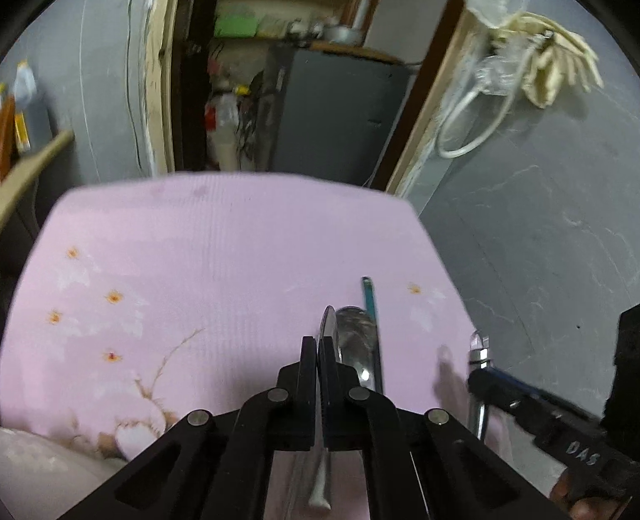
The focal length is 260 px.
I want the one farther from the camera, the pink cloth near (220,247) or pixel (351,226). pixel (351,226)
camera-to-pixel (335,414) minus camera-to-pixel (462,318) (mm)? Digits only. -161
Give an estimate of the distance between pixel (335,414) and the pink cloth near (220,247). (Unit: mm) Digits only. 171
